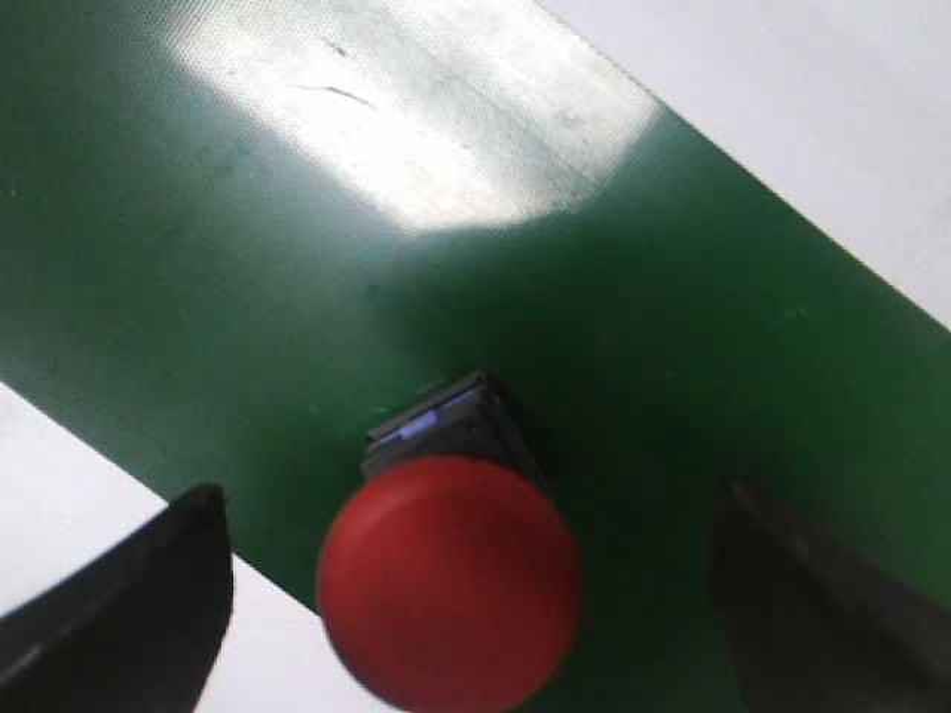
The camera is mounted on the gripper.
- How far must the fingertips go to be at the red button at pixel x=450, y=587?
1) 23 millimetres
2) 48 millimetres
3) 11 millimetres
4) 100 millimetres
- 3)
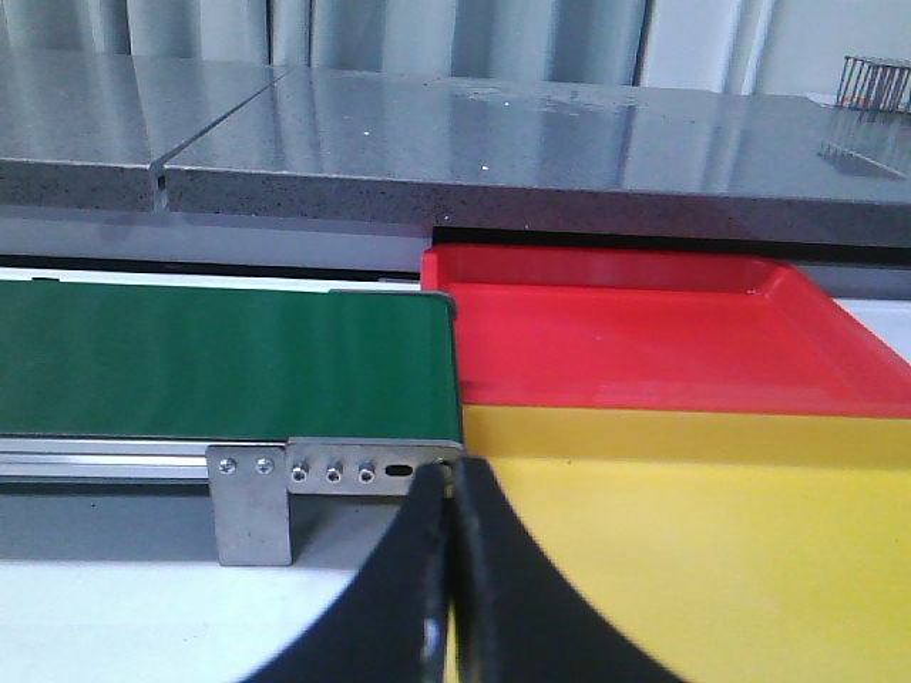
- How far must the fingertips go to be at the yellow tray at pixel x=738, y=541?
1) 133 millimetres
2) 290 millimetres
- 2)
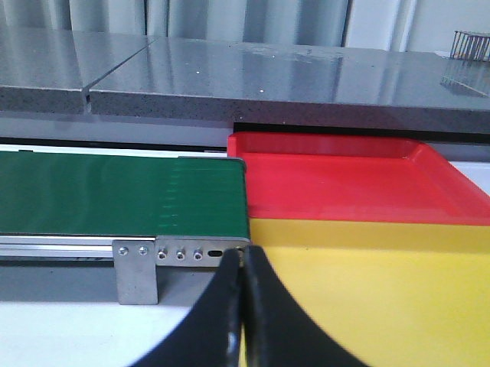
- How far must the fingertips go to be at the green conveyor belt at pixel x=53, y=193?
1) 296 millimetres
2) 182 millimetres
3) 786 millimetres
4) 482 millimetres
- 1)
